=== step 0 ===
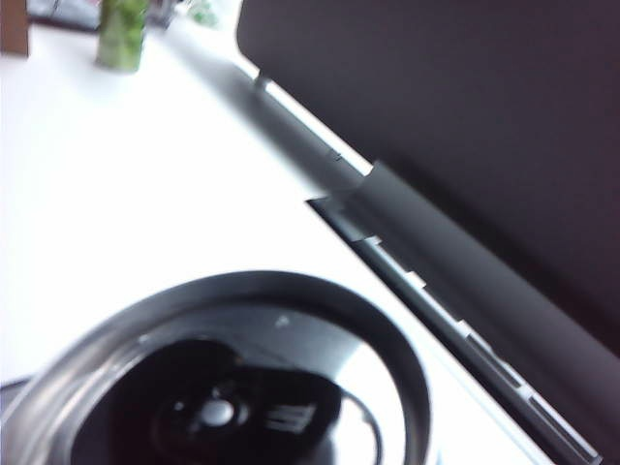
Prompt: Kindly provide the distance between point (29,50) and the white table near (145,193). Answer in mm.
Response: Estimated: 309 mm.

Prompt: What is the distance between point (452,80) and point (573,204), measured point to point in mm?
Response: Roughly 171 mm.

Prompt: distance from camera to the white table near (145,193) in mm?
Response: That's 417 mm.

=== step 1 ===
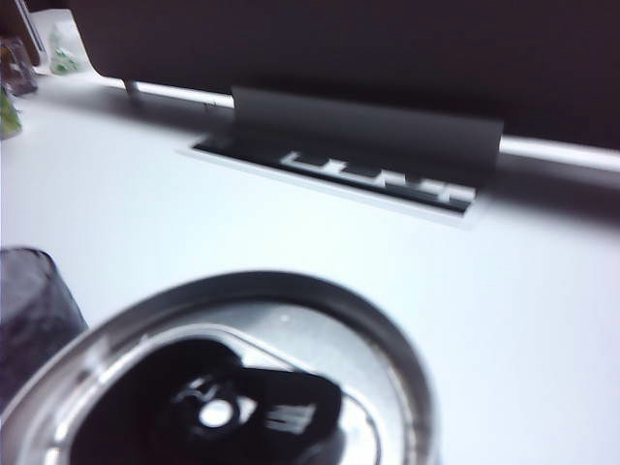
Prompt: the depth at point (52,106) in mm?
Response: Roughly 803 mm.

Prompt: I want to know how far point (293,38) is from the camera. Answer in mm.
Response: Estimated at 524 mm.

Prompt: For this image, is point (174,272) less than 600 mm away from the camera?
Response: Yep.

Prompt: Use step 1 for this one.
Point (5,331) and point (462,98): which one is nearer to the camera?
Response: Should be point (5,331).

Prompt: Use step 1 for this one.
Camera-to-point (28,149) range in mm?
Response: That's 639 mm.

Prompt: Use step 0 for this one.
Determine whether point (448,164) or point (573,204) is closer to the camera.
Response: That's point (573,204).

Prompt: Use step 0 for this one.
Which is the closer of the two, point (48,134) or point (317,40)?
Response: Point (48,134) sits closer.

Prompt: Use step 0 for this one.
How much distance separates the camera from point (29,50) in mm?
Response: Maybe 555 mm.

